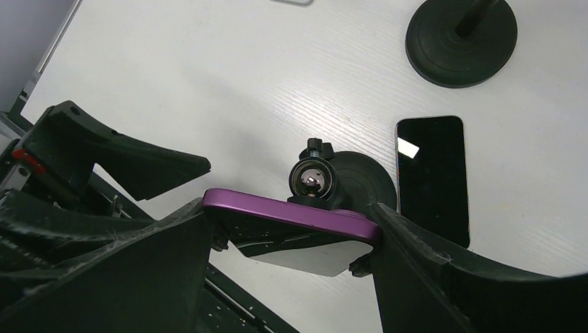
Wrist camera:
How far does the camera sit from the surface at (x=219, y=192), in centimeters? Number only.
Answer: 11.5
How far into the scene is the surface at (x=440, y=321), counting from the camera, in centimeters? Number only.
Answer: 7.3
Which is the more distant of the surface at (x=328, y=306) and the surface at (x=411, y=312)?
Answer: surface at (x=328, y=306)
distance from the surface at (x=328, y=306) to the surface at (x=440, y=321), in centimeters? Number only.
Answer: 31.6
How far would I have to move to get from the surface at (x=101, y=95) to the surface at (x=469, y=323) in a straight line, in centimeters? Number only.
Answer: 52.5
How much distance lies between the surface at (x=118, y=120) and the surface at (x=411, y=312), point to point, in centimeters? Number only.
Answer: 47.0
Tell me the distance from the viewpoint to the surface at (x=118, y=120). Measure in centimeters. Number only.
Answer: 44.6
